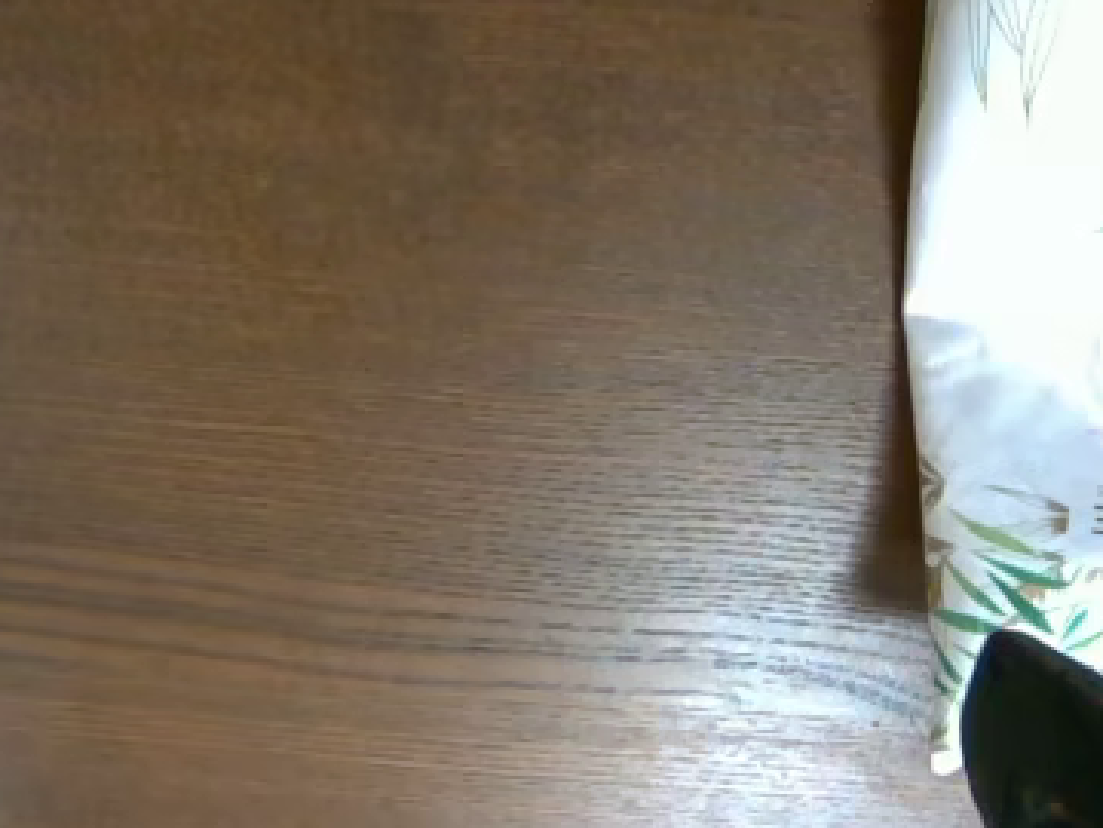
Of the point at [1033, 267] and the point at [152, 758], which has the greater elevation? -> Of the point at [1033, 267] and the point at [152, 758], the point at [1033, 267] is higher.
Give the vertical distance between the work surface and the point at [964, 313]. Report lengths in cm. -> Measured up from the work surface, the point at [964, 313] is at 1.7 centimetres.
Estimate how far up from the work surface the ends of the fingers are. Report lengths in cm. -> The tool tip's height over the work surface is 13.7 centimetres.
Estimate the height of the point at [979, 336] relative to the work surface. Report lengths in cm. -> Relative to the work surface, the height of the point at [979, 336] is 1.9 centimetres.
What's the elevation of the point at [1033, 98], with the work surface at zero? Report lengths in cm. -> The point at [1033, 98] is 3.6 centimetres above the work surface.
